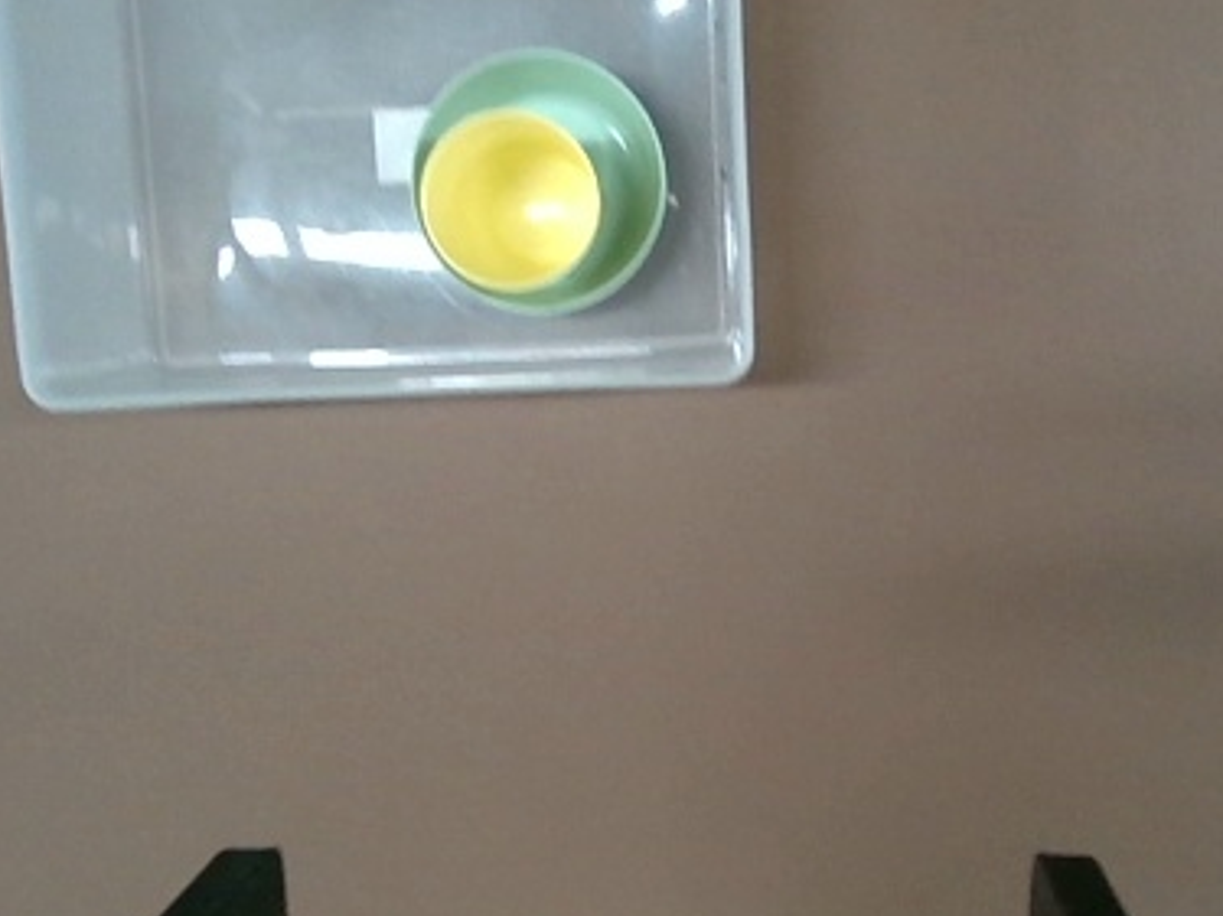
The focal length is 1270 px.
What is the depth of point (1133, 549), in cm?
64.1
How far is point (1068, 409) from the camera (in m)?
0.634
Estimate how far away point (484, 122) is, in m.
0.542
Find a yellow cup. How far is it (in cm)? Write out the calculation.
Position in the image: (513, 197)
Edges: (419, 200), (601, 200)
Span in pixels = 601 - 419 = 182 px
Actual span ≈ 7.9 cm
Distance = focal length · actual span / span in pixels = 1270 · 7.9 / 182 = 55.1 cm
